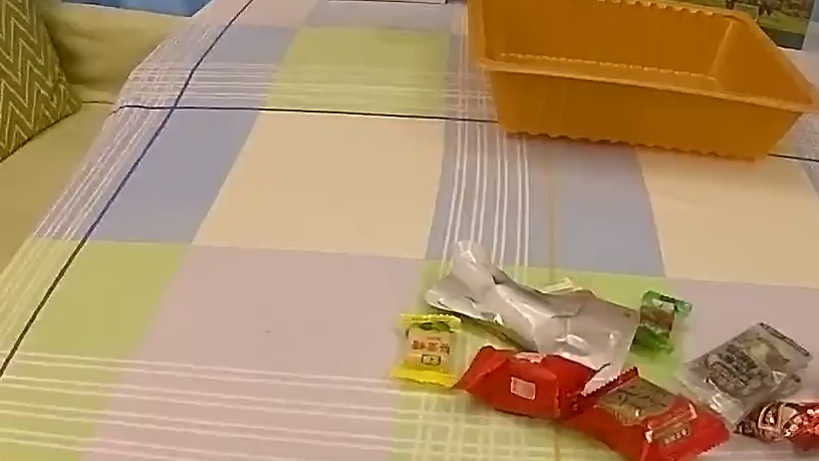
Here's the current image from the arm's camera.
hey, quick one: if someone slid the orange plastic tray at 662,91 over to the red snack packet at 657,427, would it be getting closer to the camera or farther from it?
closer

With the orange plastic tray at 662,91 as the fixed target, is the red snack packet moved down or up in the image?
up

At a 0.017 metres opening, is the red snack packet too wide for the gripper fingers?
Yes.

